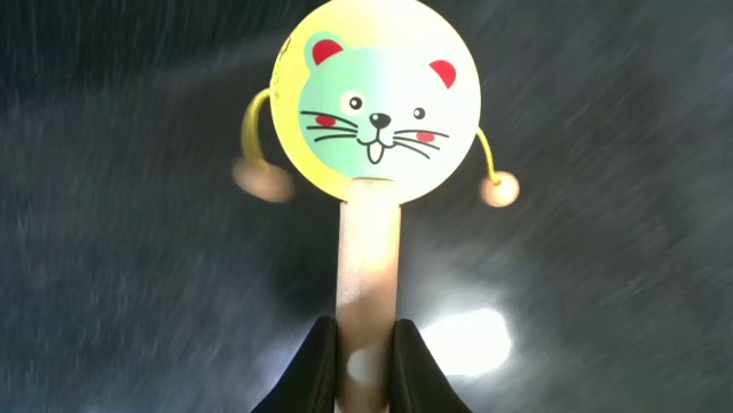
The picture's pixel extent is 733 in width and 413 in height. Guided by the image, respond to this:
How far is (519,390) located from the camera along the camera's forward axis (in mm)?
181

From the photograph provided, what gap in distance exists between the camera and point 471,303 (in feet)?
0.593

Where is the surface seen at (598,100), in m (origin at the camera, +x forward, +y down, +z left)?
(0.187, -0.055, -0.117)

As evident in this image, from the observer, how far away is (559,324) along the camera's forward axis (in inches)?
7.21

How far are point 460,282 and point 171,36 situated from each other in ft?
0.591

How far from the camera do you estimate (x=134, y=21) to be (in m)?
0.174

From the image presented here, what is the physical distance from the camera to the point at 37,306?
0.169 m

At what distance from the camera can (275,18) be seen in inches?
6.97

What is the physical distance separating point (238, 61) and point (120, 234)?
3.83 inches

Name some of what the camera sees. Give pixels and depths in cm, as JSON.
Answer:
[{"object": "rattle drum", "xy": [372, 104], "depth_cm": 9.7}]

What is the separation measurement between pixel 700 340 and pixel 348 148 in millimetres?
211

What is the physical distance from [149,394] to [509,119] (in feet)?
0.702

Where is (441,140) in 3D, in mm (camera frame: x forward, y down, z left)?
(102, -19, -21)

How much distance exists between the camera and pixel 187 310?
173mm

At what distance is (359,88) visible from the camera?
0.096m
